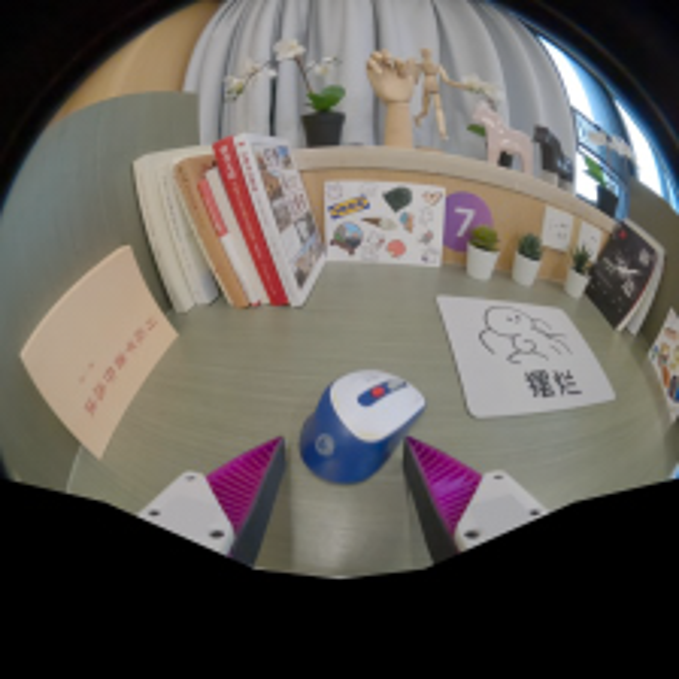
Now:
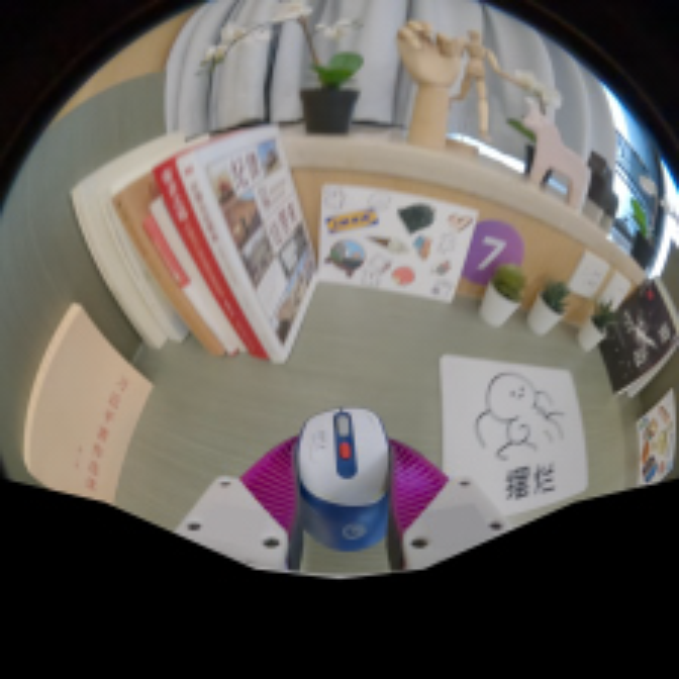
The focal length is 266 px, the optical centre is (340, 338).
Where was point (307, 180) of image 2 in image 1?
[312, 179]
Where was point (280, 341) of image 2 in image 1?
[298, 285]
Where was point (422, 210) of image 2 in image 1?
[402, 192]
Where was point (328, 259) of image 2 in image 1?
[333, 241]
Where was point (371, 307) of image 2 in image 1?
[372, 273]
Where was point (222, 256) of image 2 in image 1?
[258, 202]
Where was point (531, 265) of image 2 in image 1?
[502, 227]
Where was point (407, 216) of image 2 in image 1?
[391, 198]
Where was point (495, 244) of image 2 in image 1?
[466, 212]
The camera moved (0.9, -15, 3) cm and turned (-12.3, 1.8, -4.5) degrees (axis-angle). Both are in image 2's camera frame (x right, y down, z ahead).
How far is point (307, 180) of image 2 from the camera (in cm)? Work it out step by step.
In image 1: (312, 179)
Lens distortion: too large to triangulate
Estimated depth ≈ 29.9 cm
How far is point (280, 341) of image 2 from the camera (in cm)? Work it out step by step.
In image 1: (298, 285)
Lens distortion: small
Corrected for the turn = (298, 285) rotated by (12.3, -1.8, 4.5) degrees = (293, 218)
Parallax in y = 218 − 341 = -123 px
Pixels from centre = 218 − 338 = -120 px
Depth = (focal length × move down − pixels from centre × move ahead) ÷ parallax = (266 × (-15) − (-120) × 3) ÷ (-123) = (-3990 − (-360)) ÷ (-123) = -3630 ÷ (-123) = 29.5 cm
